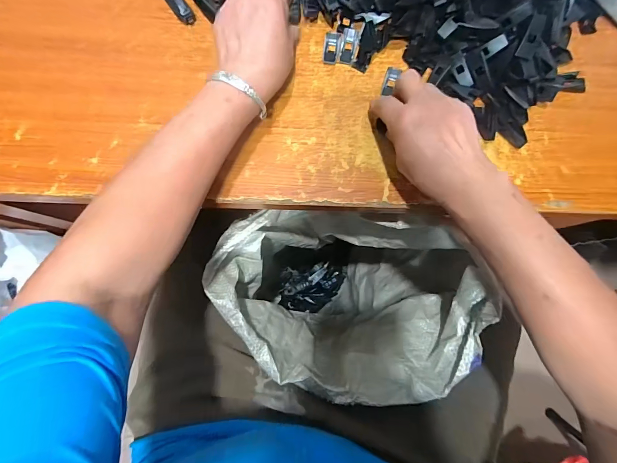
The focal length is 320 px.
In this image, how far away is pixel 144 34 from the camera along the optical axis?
0.394 m

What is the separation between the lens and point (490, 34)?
0.344m

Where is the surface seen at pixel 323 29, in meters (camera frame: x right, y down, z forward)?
(0.019, -0.246, 0.395)

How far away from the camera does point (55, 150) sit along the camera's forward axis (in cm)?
36.2

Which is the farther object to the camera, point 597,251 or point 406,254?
point 597,251

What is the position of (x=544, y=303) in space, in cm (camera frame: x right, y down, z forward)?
(18.5, 5.6, 25.4)

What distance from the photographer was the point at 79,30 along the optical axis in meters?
0.396

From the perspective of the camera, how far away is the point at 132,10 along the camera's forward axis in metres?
0.399

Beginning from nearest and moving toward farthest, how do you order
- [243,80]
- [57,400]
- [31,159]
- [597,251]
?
1. [57,400]
2. [243,80]
3. [31,159]
4. [597,251]

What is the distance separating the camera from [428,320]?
0.475m

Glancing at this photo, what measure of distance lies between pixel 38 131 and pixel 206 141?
236 mm

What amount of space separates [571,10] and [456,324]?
0.382 m

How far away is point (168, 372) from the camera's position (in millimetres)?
421

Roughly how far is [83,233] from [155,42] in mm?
284

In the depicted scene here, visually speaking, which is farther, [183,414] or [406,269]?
[406,269]

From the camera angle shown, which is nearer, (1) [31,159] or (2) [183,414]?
(1) [31,159]

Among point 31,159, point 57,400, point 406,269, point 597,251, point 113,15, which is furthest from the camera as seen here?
point 597,251

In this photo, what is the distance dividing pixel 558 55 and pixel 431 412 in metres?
0.458

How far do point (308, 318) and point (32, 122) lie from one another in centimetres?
51.5

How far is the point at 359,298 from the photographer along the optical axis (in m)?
0.760

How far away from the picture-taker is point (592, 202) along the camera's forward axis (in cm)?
36.3

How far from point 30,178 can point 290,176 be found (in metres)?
0.286

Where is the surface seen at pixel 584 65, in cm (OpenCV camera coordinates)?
(33.4, -20.1, 39.2)
